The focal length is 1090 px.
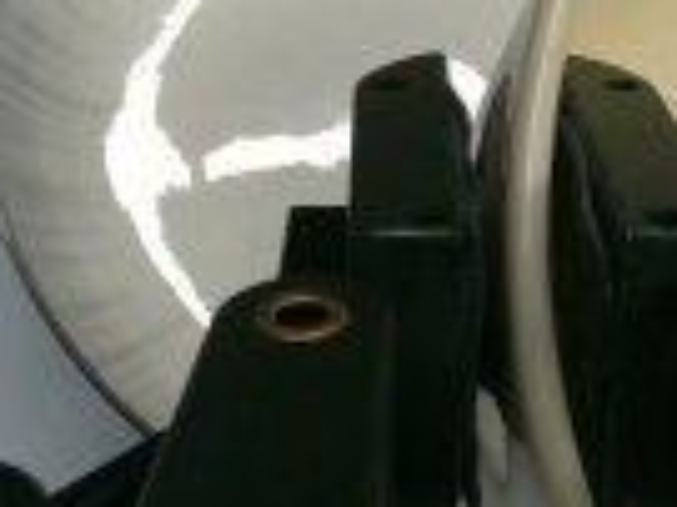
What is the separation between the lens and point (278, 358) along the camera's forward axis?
0.072 m

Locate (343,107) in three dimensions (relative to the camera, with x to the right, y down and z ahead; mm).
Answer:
(1, -34, 250)

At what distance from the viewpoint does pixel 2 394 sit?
0.218 m

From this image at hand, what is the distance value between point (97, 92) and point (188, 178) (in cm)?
2.5

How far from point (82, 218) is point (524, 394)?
147 millimetres

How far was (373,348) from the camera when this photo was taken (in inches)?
2.84

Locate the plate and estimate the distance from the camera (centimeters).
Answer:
[213,102], 24.1 centimeters

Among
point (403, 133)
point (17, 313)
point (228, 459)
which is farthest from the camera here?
point (17, 313)

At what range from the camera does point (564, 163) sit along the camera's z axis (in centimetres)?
9.3

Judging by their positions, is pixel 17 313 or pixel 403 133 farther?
pixel 17 313

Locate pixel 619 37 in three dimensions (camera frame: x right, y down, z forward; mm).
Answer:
(35, -27, 134)

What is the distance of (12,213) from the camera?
198 mm

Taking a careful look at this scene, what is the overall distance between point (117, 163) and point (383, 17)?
7.4cm

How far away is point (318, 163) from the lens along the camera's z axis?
0.244 m

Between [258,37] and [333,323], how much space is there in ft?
0.598

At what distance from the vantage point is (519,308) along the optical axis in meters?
0.087

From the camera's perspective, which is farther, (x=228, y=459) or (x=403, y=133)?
(x=403, y=133)

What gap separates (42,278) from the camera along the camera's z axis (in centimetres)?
19.7
